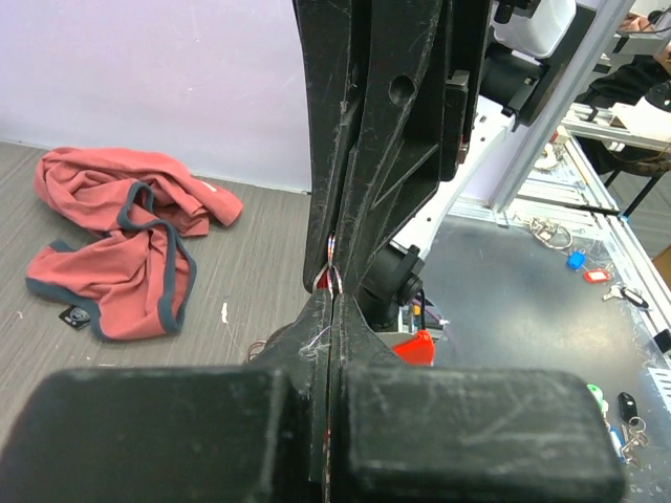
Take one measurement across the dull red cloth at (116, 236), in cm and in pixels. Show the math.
True span ≈ 24.8 cm
Endpoints: (41, 198), (194, 277)
Span in pixels = √((194 − 41)² + (277 − 198)²) = 172 px
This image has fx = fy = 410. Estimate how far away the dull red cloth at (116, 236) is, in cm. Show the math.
Distance from the camera = focal length × true span ÷ span in pixels = 410 × 24.8 ÷ 172 = 59.1 cm
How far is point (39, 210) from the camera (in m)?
0.620
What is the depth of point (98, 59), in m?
0.658
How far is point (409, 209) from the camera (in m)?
0.184
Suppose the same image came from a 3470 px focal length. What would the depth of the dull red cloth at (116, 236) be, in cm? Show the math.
Distance from the camera = focal length × true span ÷ span in pixels = 3470 × 24.8 ÷ 172 = 500.3 cm
